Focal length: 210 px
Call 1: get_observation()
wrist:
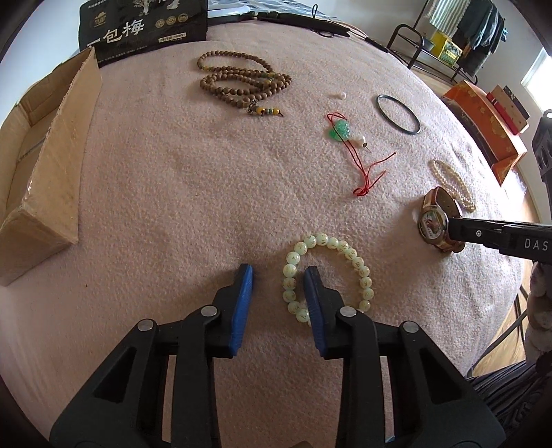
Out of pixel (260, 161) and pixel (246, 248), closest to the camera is pixel (246, 248).
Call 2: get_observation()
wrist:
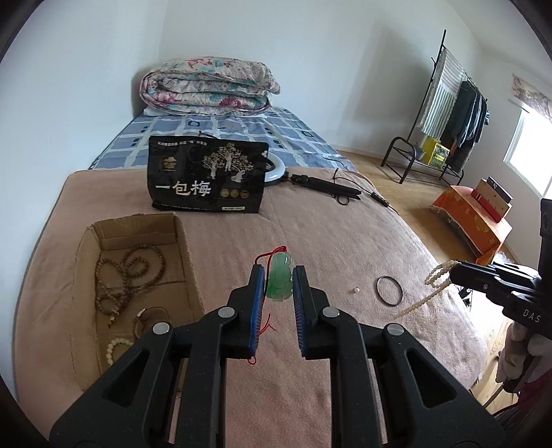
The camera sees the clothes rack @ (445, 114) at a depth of 145.2 cm.
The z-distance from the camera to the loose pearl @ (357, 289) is 34.5 cm.
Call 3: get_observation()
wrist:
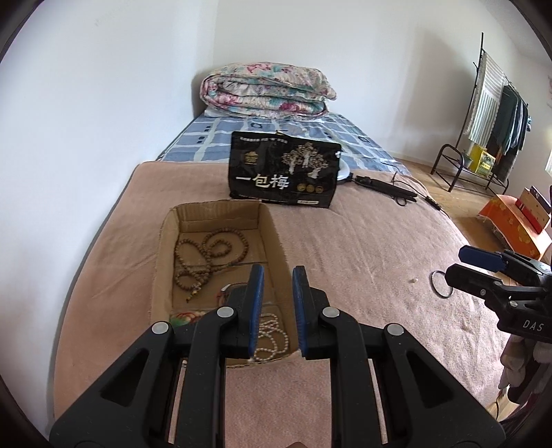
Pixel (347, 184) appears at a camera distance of 59.0 cm.
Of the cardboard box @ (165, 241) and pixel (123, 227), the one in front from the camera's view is the cardboard box @ (165, 241).
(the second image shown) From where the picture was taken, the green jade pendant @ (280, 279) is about 11.9 cm away.
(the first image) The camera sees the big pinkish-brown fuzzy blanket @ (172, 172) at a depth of 13.5 cm.
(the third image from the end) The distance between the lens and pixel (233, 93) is 17.1 cm.
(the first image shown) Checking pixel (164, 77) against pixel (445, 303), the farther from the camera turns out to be pixel (164, 77).
